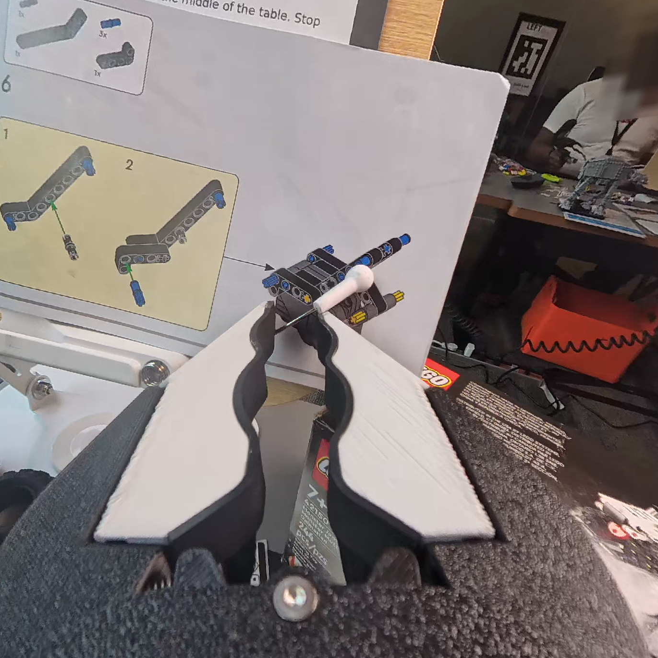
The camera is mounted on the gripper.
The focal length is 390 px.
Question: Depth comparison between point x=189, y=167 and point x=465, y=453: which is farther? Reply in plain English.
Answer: Point x=189, y=167, by depth.

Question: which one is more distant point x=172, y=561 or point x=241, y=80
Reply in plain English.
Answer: Probably point x=241, y=80.

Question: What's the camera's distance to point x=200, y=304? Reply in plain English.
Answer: Around 0.156 m.

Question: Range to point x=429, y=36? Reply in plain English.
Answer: 0.147 m or so.

